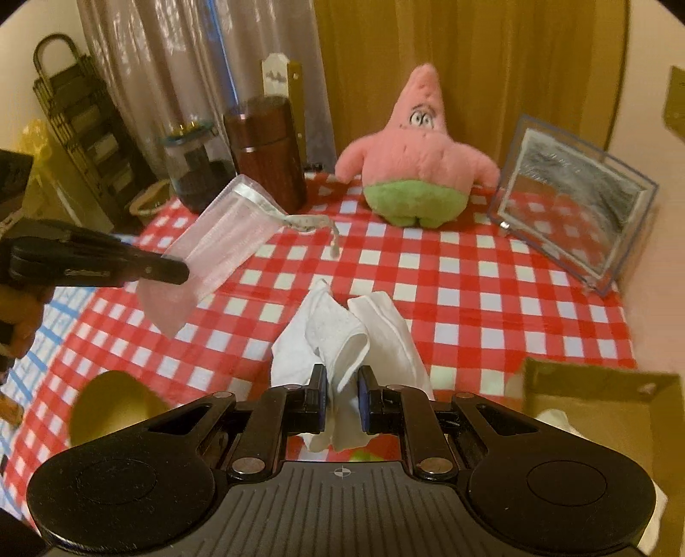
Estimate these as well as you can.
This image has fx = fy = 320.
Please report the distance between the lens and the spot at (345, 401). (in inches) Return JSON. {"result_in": 4.9}
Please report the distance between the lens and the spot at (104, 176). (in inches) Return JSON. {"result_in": 62.2}
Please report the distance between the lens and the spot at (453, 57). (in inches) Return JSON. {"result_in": 14.2}
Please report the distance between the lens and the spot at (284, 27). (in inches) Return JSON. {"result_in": 38.2}
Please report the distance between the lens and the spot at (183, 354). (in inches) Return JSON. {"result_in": 14.4}
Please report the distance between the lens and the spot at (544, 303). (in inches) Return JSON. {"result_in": 13.6}
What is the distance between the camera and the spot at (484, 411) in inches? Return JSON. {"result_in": 3.1}
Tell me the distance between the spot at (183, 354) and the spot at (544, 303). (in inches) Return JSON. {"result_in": 18.2}
